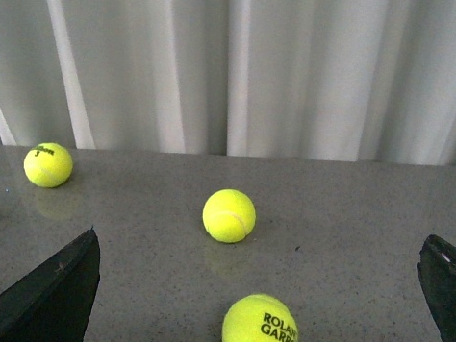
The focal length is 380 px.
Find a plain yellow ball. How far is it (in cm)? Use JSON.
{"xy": [49, 164], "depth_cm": 56.7}
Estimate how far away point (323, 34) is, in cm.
58.6
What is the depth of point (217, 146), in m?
0.718
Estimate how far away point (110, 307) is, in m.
0.410
